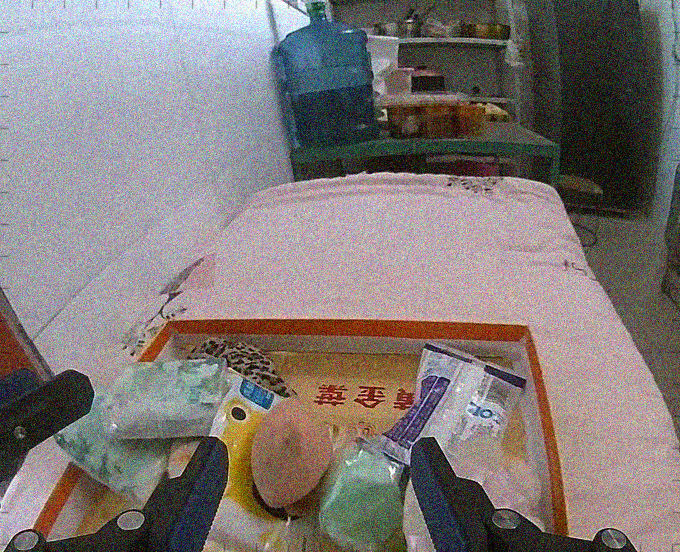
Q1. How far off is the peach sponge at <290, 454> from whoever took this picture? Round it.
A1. Looks like 6 inches.

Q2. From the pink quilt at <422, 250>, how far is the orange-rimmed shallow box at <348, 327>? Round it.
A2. Around 8 inches, point to point.

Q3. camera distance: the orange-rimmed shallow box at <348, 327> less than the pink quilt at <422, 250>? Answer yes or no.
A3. Yes

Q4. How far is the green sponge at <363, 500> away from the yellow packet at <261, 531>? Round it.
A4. About 2 inches, straight-line.

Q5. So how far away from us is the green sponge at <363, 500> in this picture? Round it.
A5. Its depth is about 6 inches.

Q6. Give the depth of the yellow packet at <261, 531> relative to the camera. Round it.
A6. I'd estimate 6 inches.

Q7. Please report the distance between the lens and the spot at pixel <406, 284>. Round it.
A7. About 15 inches.

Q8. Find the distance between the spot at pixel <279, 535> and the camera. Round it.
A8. Somewhere near 6 inches.

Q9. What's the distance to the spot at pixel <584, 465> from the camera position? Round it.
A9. Depth: 7 inches.

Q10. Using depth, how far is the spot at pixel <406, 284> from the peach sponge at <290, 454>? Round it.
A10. approx 10 inches

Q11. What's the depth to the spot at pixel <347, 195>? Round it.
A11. 24 inches, roughly.

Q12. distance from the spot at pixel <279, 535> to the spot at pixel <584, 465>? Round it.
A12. Close to 7 inches.

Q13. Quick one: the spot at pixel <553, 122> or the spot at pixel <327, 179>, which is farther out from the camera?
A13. The spot at pixel <553, 122>.

